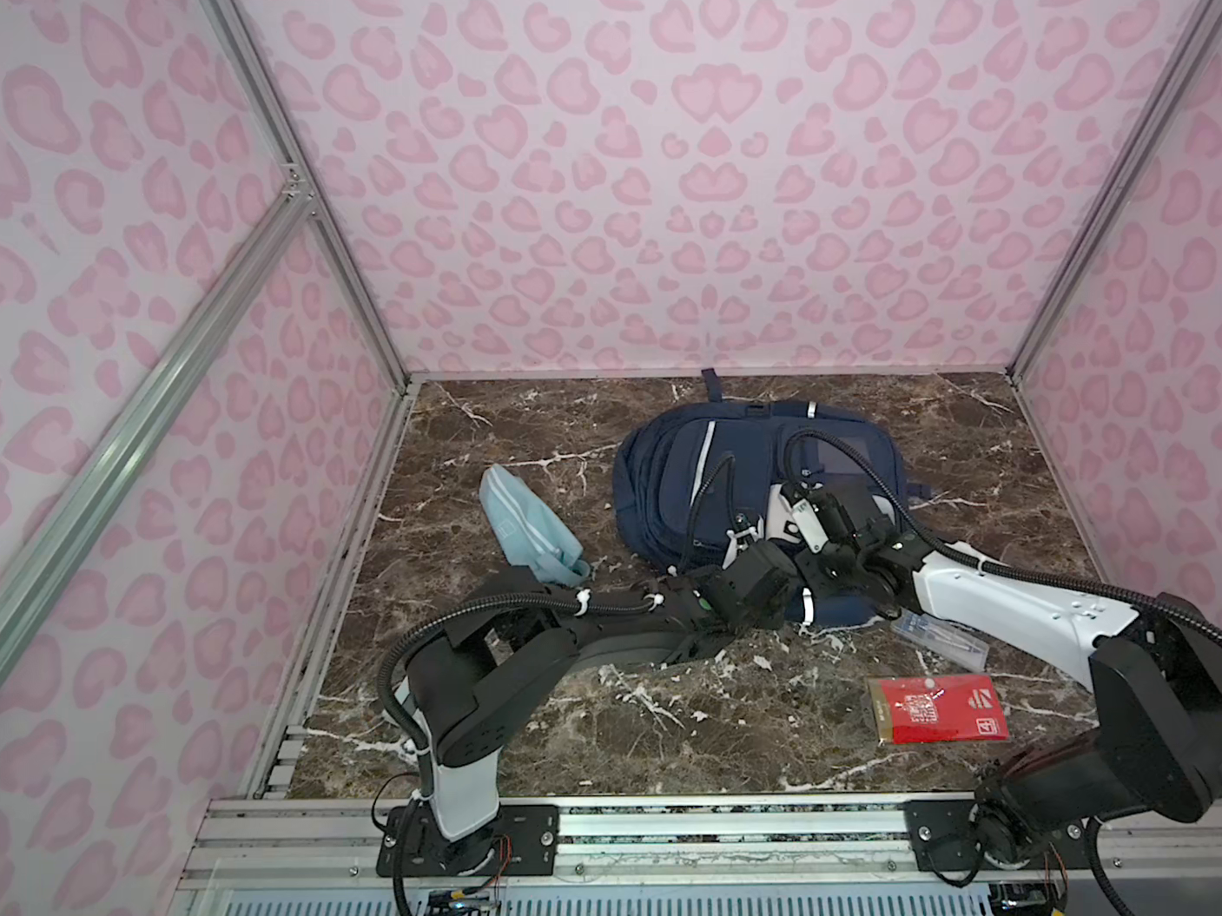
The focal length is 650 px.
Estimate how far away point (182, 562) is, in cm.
75.6
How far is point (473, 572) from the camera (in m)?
0.978
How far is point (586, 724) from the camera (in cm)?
83.5
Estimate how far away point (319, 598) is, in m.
1.003
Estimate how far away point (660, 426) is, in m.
1.078
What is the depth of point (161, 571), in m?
0.724
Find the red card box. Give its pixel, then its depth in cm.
(908, 711), 83.5 cm
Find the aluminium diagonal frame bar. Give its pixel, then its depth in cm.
(293, 200), 91.3 cm
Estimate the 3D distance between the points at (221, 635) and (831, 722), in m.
0.775
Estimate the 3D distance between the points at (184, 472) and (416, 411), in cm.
45.1
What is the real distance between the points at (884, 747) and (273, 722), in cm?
81.5
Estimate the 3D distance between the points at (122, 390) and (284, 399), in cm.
27.1
